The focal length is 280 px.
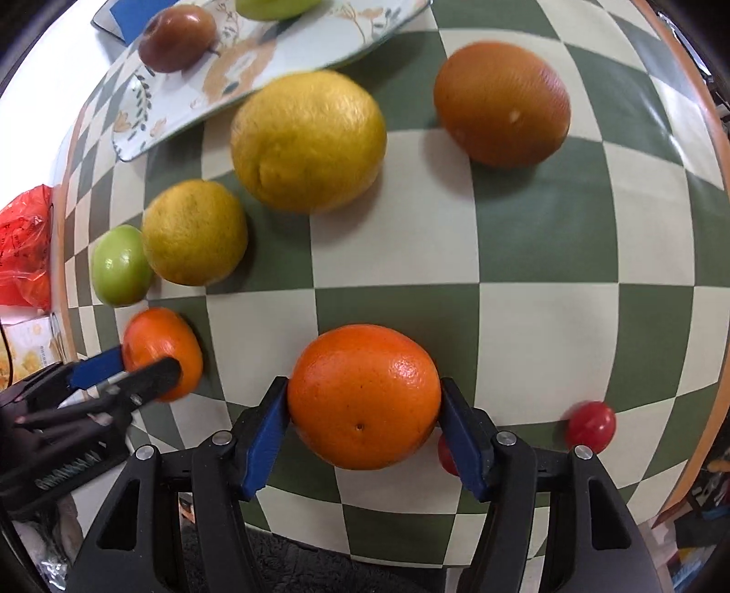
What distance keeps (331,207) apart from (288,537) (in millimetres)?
271

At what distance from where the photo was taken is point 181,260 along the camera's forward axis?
4.12 inches

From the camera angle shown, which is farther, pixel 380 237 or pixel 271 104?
pixel 380 237

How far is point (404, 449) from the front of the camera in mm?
87

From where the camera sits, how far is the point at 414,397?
8.5cm

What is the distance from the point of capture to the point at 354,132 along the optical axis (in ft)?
0.249

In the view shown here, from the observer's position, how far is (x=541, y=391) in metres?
0.116

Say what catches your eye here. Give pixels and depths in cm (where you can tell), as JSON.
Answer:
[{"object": "large orange-brown round fruit", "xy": [502, 102], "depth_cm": 6.2}, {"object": "dark red-brown fruit", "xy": [177, 38]}, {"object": "red plastic bag", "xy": [25, 246]}, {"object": "cherry tomato", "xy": [590, 426], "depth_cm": 9.4}, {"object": "plate", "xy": [151, 119]}]

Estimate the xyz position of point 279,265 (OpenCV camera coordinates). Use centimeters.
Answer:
(-4.3, -2.3, 14.1)

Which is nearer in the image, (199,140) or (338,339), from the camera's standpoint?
(338,339)

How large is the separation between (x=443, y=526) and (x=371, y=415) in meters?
0.142

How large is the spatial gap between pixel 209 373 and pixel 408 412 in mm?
149

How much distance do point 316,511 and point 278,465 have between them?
0.049 m

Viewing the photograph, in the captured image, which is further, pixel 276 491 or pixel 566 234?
pixel 276 491

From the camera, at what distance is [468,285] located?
0.388ft

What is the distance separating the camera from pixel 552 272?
10.6 cm

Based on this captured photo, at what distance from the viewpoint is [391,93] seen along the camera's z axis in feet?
0.359

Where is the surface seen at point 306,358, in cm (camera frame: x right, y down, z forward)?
(-1.9, 1.7, 9.5)
